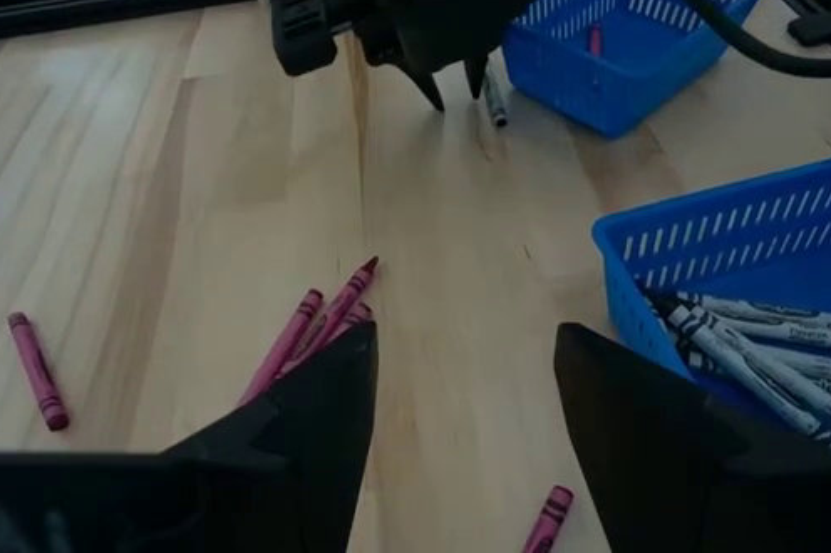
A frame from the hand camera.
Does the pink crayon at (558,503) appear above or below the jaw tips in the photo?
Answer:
Below.
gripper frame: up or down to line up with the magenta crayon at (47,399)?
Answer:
Down.
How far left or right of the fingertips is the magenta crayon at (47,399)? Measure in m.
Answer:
0.188 m left.
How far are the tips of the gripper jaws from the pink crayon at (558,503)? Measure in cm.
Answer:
13.1 cm.
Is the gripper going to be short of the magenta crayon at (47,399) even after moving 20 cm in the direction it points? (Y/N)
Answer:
N.
